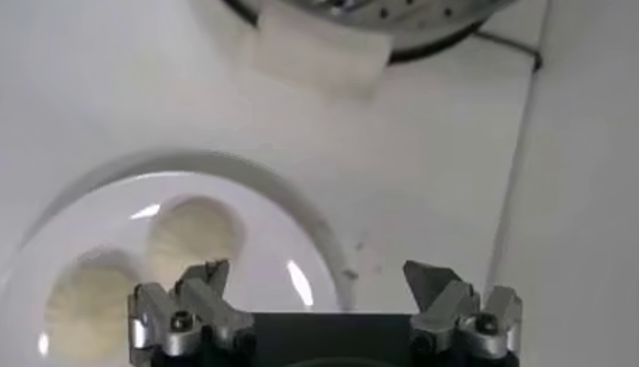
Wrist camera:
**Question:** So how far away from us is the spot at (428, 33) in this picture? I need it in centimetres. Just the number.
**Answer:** 27.9

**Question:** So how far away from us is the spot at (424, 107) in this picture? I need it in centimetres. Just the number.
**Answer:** 51.0

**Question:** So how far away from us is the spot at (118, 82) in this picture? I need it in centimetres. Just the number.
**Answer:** 44.0

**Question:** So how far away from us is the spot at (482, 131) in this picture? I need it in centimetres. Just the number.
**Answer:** 52.3

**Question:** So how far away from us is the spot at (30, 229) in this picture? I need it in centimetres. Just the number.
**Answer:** 41.6

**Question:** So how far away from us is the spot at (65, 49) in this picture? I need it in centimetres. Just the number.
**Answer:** 42.9

